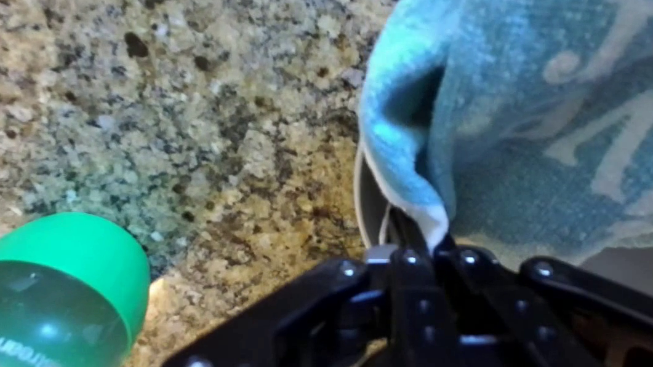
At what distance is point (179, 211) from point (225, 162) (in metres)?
0.042

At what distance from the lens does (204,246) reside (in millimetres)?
256

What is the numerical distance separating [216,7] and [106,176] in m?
0.107

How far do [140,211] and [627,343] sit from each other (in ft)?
0.728

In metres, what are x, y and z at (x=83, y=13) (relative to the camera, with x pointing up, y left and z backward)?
(0.072, 0.103, -0.193)

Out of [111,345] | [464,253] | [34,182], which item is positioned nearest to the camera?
[464,253]

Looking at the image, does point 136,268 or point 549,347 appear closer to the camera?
point 549,347

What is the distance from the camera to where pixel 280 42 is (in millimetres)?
197

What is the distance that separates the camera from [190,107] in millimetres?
213

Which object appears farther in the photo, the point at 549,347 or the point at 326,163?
the point at 326,163

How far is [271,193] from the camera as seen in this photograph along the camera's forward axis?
0.236 meters

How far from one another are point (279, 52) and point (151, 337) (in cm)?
20.9

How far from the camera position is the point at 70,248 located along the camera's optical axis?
215 millimetres

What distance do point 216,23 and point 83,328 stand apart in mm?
142

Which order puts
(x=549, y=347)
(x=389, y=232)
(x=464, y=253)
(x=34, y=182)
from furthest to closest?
1. (x=34, y=182)
2. (x=389, y=232)
3. (x=464, y=253)
4. (x=549, y=347)

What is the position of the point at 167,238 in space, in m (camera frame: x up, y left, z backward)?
(-0.031, 0.089, -0.253)

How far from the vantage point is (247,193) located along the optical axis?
236mm

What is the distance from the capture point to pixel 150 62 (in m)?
0.203

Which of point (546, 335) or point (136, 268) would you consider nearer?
point (546, 335)

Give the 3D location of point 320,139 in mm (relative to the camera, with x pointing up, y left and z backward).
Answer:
(22, 3, -219)

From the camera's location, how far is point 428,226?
0.145 meters

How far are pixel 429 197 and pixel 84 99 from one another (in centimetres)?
16.7

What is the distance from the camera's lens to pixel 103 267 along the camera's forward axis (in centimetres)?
21.8
